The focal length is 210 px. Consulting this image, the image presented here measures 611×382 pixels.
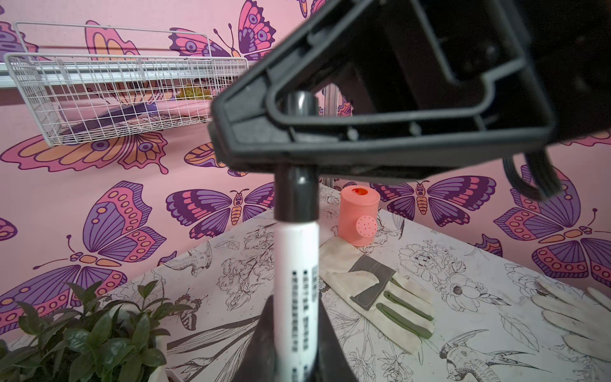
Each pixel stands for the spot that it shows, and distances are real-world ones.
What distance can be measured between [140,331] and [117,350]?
0.022 meters

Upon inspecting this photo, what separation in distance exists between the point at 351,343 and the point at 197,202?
0.446m

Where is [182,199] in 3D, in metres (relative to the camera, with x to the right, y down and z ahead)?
(-0.271, 0.029, 0.527)

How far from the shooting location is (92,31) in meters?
0.359

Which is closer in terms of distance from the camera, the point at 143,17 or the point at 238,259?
the point at 143,17

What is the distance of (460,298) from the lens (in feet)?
1.362

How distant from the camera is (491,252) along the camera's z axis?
0.552 meters

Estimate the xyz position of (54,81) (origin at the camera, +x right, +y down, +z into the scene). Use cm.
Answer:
(-35.4, -14.5, 31.7)

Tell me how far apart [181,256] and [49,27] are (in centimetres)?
45.6

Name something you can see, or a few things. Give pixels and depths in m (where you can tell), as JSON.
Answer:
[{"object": "black pen cap", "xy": [296, 194]}, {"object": "white pen", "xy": [296, 280], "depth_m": 0.058}]

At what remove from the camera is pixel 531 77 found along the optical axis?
1.96 inches

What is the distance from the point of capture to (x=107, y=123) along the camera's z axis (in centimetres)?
26.3

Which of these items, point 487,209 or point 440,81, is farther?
point 487,209

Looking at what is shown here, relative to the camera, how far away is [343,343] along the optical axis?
354 millimetres

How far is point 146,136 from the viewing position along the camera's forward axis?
44.6 cm

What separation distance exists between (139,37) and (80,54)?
9.8cm

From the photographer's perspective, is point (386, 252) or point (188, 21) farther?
point (386, 252)

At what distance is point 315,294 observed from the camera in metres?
0.061
